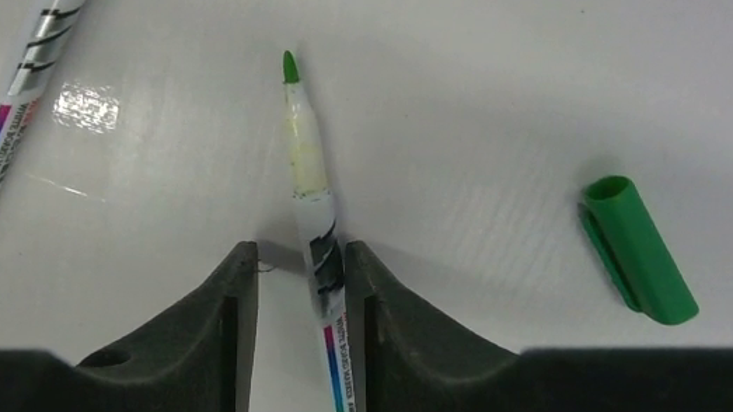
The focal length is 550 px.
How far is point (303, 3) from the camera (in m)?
0.124
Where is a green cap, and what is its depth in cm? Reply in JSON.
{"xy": [618, 222], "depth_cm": 12.9}
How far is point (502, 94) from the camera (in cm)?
12.8
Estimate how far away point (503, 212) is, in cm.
14.0
